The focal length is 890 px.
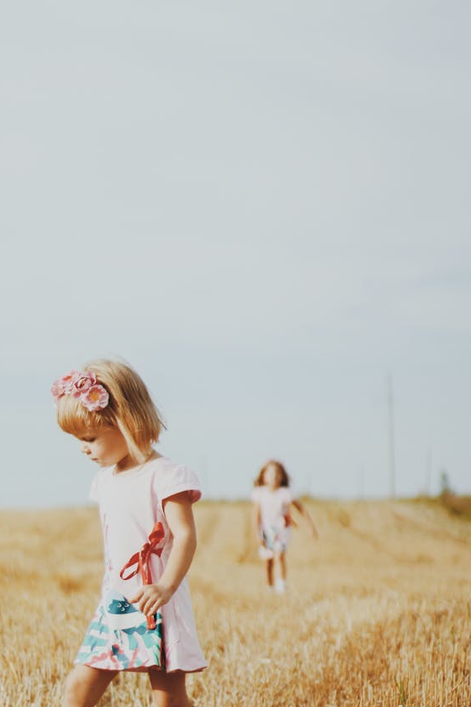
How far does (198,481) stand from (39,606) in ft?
13.5

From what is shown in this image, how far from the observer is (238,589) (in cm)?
1158

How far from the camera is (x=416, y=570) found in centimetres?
1534

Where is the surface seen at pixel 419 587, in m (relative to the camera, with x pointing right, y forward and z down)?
(2.05, 9.91, 2.61)

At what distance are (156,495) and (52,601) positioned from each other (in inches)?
175

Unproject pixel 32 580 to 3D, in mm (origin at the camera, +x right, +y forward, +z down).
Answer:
(-2246, 9784, 2511)

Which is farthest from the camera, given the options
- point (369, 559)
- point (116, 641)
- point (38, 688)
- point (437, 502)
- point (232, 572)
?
point (437, 502)

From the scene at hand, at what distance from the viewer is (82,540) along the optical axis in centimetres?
1935

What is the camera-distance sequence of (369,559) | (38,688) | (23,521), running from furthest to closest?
1. (23,521)
2. (369,559)
3. (38,688)

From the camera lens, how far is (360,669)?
16.6ft

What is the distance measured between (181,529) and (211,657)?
2644 millimetres

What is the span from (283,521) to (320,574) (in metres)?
2.72

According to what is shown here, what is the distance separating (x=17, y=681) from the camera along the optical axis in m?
4.69

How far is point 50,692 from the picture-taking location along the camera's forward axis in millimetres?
4614

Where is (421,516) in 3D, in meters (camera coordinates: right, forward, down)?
(7.16, 34.26, 6.28)

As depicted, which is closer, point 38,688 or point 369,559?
point 38,688

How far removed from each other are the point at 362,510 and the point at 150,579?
2970 cm

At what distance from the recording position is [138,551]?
358cm

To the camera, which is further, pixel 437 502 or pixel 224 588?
pixel 437 502

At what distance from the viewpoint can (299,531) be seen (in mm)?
25053

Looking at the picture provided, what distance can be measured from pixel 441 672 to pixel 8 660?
238cm

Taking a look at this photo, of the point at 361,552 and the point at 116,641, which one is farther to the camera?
the point at 361,552

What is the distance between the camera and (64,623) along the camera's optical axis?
627cm
